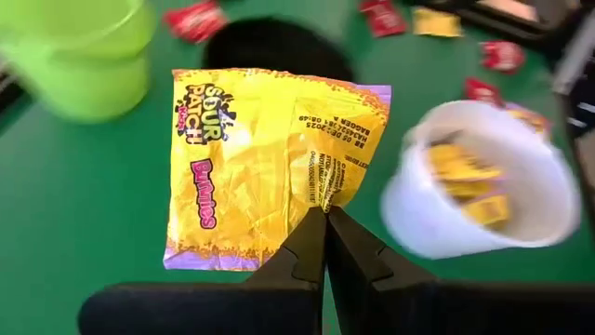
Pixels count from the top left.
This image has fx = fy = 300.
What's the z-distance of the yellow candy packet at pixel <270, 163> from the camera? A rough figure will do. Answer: 10 centimetres
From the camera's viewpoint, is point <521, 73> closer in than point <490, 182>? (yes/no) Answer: no
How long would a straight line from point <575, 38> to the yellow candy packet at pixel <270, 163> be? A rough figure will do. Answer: 71 centimetres
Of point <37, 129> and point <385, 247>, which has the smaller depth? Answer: point <385, 247>
